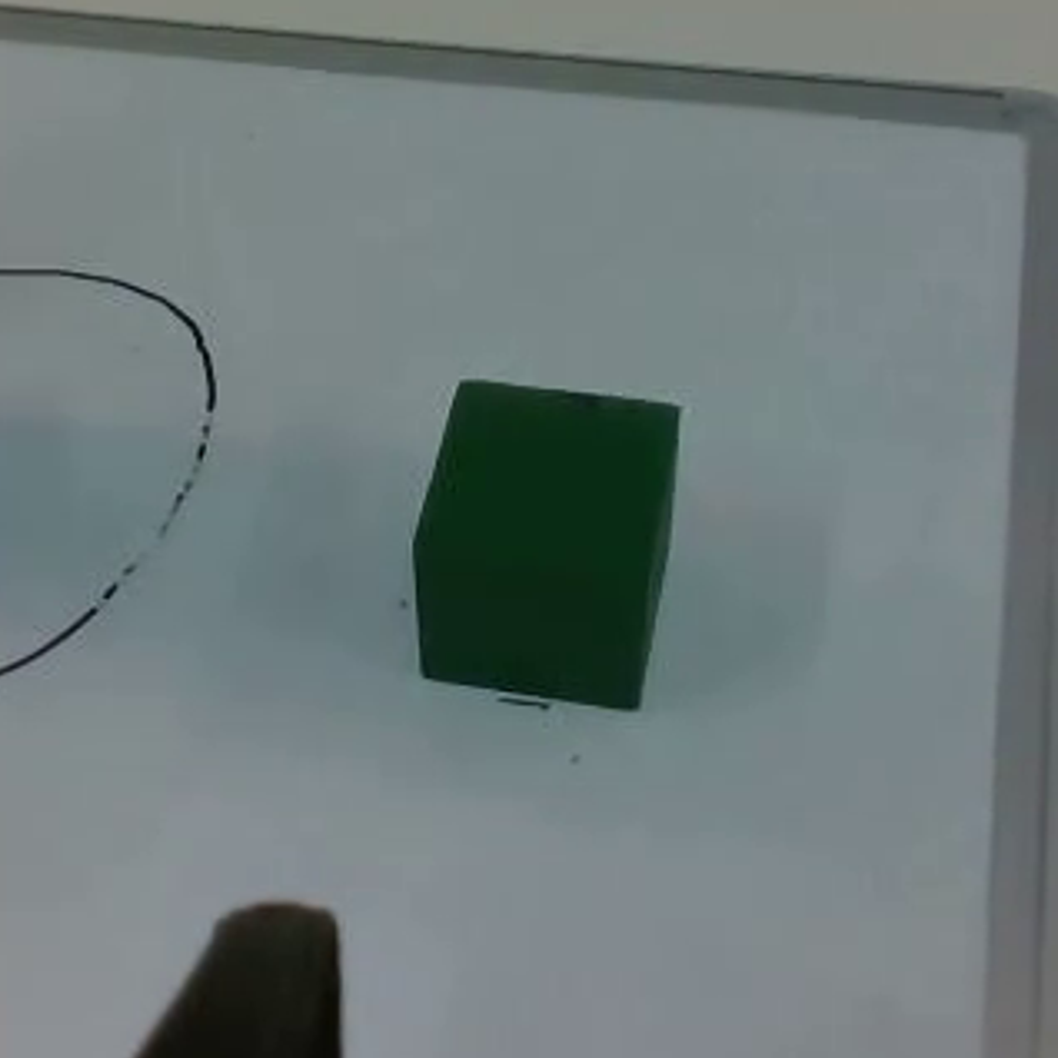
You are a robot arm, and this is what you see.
Question: A person stands in front of the camera, facing it. Which of their hands, right or left, is nearer to the circle?
A) right
B) left
Answer: A

Question: After a horizontal mirror of the image, is the green cube at column 550, row 543 found to the left or right of the circle?
A) left
B) right
Answer: A

